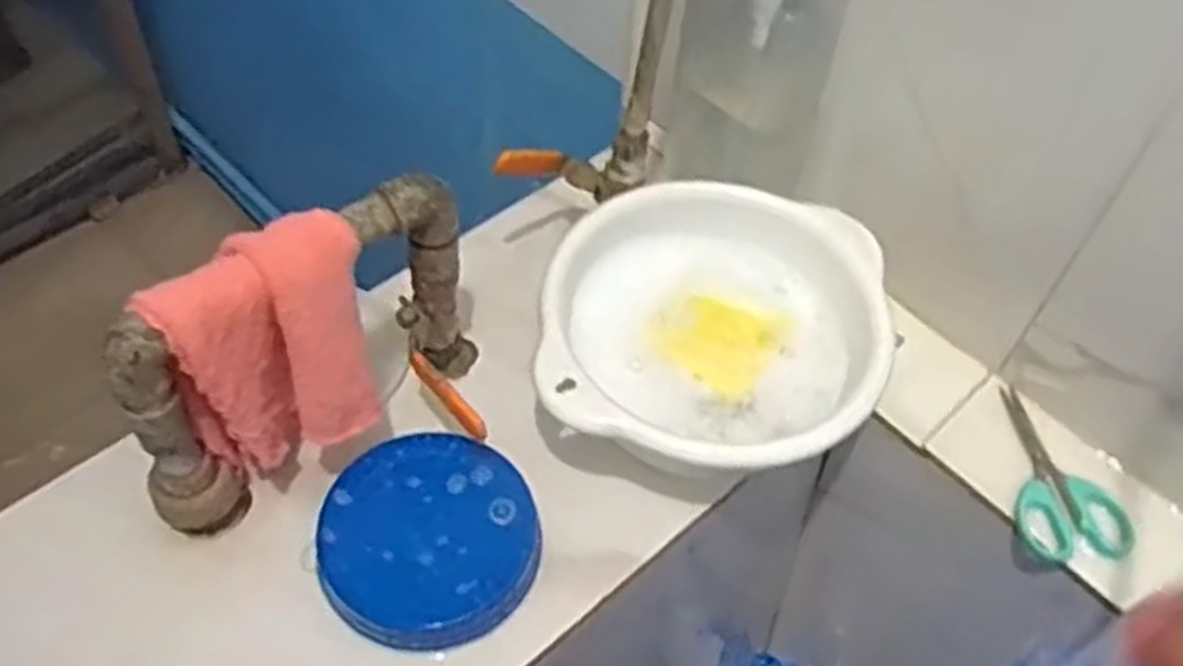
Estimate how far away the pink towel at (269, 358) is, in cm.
53.2
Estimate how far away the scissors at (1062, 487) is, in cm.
63.0
